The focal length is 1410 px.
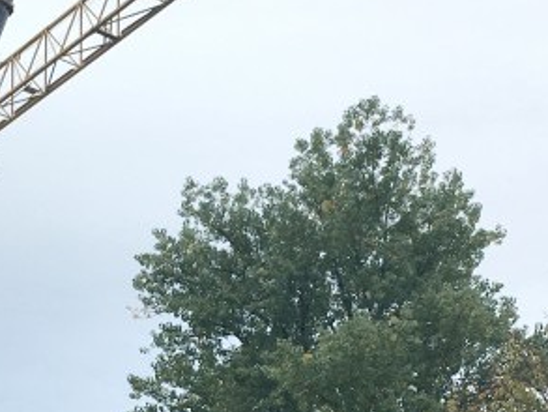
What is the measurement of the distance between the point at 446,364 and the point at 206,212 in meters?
8.55

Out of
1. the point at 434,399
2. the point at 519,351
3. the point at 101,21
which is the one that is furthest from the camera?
the point at 101,21

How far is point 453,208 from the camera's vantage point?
40.1 meters

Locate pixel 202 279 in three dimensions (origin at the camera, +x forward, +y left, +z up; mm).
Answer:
(40750, 2050, -2132)

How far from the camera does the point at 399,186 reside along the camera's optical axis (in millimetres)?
40417

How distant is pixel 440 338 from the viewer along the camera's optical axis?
37.1 metres

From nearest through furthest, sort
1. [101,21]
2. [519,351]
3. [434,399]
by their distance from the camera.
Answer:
1. [519,351]
2. [434,399]
3. [101,21]

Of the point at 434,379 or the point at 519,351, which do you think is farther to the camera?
the point at 434,379

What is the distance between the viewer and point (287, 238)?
40.0 meters

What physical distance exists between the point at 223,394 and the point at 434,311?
6161 millimetres

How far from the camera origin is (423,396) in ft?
117

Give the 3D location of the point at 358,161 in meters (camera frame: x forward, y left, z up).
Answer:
(40.76, -2.37, 1.23)

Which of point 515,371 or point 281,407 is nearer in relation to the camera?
point 515,371

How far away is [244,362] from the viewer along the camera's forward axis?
39.4 m

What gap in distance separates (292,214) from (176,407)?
6.40 meters

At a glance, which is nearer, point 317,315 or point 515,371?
point 515,371

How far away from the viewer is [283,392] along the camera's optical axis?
3730cm

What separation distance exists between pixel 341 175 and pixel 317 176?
0.68 meters

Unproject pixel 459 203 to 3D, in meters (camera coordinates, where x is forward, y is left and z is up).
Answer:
(40.29, -5.15, 0.06)

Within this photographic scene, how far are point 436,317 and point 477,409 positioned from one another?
7.81 metres

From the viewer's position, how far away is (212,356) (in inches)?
1574

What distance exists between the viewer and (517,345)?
3035 centimetres

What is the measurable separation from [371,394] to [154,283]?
27.8ft
